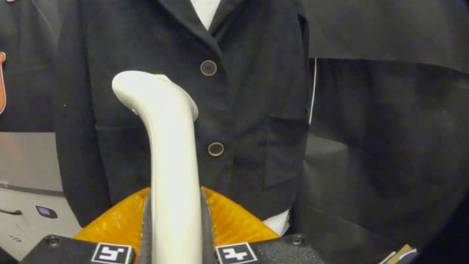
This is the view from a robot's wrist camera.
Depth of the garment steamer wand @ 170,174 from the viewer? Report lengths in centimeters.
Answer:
11.9
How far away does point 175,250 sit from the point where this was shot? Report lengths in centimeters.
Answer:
9.1
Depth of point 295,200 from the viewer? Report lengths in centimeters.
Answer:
104.5
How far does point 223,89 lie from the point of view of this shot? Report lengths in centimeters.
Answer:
28.7
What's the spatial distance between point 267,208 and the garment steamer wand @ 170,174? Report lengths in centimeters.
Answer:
30.9
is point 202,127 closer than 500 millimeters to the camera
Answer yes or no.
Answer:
yes
